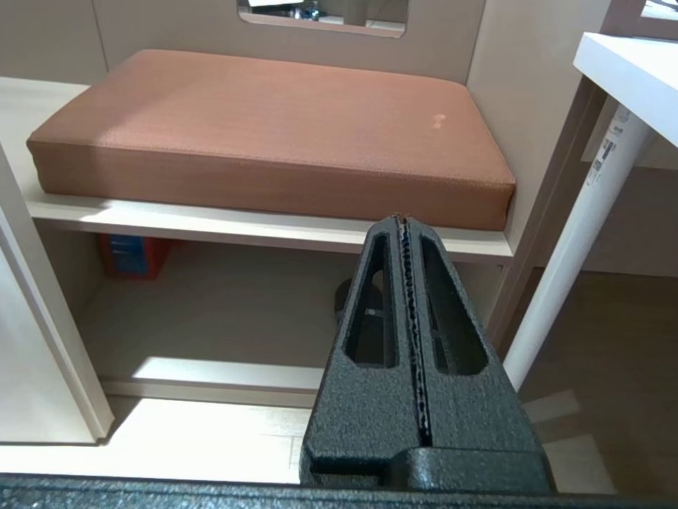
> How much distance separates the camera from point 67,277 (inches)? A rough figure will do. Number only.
35
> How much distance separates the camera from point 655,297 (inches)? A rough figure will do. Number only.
47
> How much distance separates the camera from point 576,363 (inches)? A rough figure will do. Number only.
40
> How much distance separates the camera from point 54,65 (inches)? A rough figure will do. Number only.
39
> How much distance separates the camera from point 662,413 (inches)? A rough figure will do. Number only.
37
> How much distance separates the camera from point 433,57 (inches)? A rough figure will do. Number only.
37
